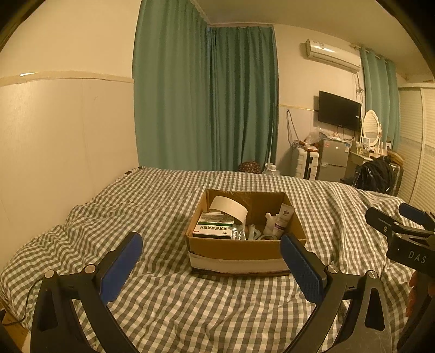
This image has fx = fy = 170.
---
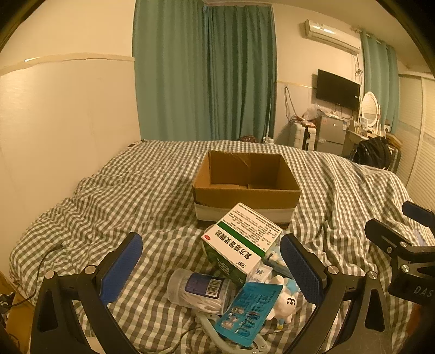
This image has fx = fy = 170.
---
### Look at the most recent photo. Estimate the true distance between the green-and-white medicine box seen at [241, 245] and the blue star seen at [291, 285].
4.5 in

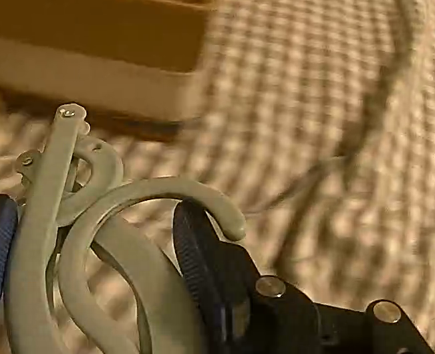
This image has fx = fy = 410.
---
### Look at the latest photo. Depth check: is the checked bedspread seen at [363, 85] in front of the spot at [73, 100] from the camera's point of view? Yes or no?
no

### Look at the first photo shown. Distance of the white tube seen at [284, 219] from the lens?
13.5 in

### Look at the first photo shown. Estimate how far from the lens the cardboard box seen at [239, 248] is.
10.4 in

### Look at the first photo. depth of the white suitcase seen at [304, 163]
66.1 in

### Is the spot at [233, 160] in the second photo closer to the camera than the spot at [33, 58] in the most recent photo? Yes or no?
no

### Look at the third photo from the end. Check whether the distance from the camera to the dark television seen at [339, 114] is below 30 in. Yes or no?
no

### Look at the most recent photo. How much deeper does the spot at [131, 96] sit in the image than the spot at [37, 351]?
6.2 in

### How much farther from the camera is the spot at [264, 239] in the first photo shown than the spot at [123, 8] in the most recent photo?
7.1 in

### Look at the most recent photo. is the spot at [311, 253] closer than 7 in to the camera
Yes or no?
no

